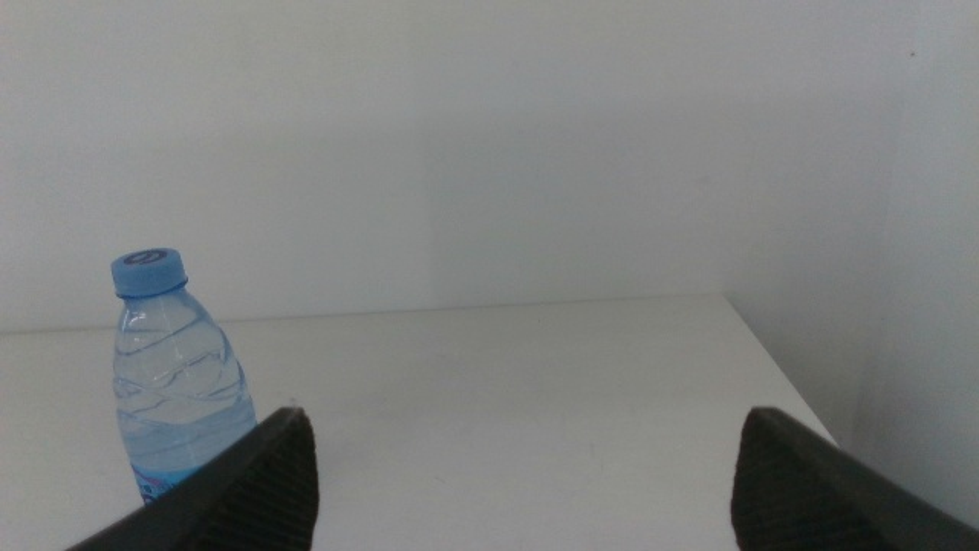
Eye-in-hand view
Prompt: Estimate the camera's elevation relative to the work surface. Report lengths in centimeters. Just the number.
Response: 26.5

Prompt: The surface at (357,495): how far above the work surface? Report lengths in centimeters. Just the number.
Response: 0.0

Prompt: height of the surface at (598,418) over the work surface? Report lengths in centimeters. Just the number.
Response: 0.0

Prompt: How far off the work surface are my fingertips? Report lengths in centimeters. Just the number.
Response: 19.2

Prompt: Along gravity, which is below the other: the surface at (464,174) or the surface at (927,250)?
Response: surface at (927,250)

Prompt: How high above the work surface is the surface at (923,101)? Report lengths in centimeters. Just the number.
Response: 17.2

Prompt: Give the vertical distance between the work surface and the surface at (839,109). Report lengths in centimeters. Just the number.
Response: 16.6

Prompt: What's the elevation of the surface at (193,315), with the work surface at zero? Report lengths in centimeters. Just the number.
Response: 13.2

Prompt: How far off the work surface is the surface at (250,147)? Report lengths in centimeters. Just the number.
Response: 16.6

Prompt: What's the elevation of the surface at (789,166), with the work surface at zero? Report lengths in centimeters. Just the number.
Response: 11.9

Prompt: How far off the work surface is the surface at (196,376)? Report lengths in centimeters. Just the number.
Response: 10.4

